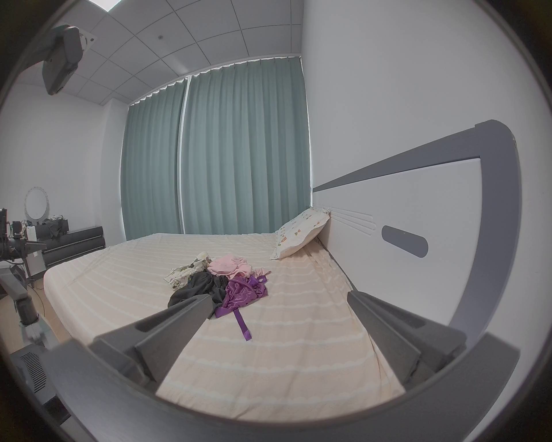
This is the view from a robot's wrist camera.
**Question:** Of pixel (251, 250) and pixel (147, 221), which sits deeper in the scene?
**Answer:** pixel (147, 221)

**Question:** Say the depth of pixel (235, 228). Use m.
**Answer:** 1.92

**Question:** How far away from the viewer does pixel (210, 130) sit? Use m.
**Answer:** 1.75

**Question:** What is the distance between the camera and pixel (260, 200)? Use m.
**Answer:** 1.85

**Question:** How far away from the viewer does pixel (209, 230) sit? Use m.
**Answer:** 1.96

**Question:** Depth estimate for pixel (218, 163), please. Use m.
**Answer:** 1.81

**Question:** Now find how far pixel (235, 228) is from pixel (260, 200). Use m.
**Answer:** 0.50

